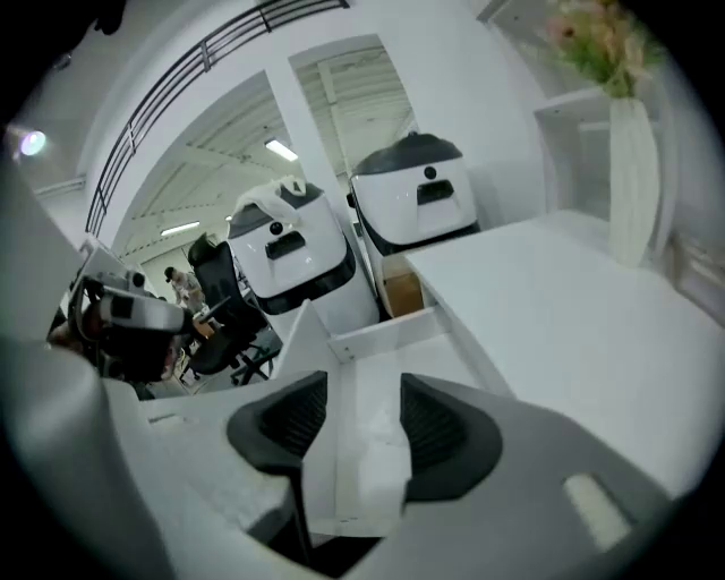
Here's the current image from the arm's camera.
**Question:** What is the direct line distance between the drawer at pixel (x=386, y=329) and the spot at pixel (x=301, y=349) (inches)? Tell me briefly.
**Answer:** Approximately 7.4in.

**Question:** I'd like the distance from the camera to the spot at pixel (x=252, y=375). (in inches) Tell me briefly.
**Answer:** Roughly 43.4in.

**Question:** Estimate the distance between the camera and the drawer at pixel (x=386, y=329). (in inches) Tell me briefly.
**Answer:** Roughly 14.8in from the viewpoint.

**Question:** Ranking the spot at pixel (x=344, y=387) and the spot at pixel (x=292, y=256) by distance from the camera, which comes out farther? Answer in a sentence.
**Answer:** That's the spot at pixel (x=292, y=256).

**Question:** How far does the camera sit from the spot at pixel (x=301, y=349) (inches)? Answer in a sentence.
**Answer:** That's 10.9in.

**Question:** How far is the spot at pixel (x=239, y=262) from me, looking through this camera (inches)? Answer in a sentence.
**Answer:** I'd estimate 27.1in.

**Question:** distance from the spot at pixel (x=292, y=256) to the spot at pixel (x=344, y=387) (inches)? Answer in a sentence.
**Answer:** The distance is about 22.9in.

